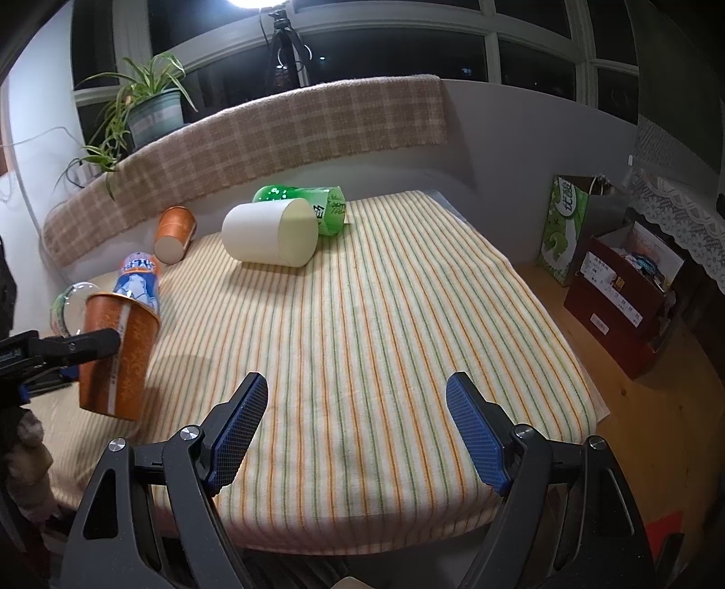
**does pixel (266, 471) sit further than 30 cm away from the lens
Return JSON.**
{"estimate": false}

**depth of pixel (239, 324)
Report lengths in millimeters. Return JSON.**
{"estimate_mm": 247}

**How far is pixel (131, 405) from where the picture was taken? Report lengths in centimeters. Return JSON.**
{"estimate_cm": 14.1}

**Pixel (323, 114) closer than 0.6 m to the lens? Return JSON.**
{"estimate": true}

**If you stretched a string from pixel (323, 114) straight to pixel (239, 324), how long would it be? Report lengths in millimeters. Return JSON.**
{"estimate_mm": 342}

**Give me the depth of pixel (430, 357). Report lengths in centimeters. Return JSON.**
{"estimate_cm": 19.3}

